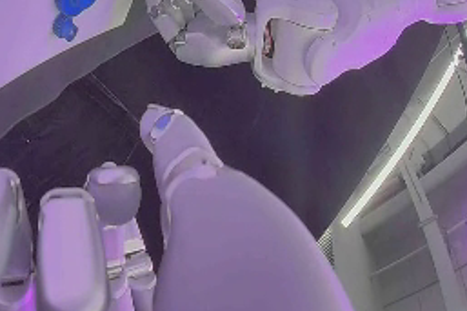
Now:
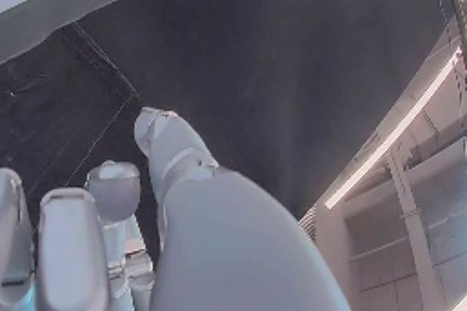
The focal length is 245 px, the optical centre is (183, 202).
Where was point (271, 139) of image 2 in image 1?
[283, 165]
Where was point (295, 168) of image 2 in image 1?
[308, 191]
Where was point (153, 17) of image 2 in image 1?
[160, 58]
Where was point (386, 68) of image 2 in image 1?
[390, 79]
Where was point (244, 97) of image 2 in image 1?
[253, 127]
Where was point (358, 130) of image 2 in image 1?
[368, 145]
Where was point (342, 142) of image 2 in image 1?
[353, 160]
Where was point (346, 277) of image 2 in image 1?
[367, 293]
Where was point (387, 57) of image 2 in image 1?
[391, 68]
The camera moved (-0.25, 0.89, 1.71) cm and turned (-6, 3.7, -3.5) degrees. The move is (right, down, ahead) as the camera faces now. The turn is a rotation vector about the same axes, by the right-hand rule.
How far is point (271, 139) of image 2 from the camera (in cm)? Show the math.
In image 1: (283, 165)
Lens distortion: too large to triangulate
Estimated depth: about 109.3 cm
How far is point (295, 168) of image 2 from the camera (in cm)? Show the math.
In image 1: (308, 191)
Lens distortion: too large to triangulate
Estimated depth: about 116.5 cm
